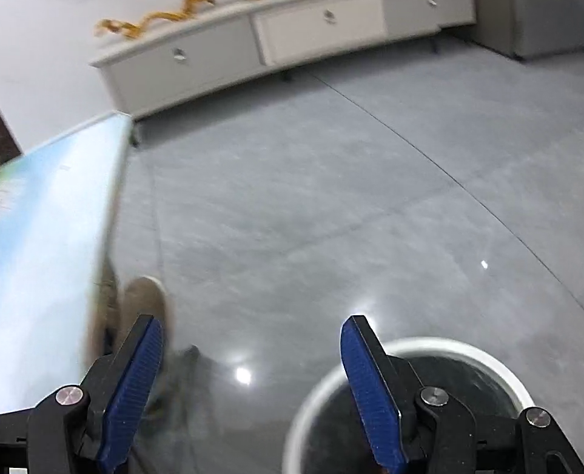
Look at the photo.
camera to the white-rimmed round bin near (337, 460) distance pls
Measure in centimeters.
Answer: I'd estimate 38.0 centimeters.
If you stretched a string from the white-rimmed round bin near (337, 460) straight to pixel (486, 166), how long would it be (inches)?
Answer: Somewhere around 34.7 inches.
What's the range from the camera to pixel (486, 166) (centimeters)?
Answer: 95.0 centimeters or so.
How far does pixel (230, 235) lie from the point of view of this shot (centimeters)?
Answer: About 92.5 centimeters.
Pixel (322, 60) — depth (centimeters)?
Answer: Depth: 173.1 centimeters.
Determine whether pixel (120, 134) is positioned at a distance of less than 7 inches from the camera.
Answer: No
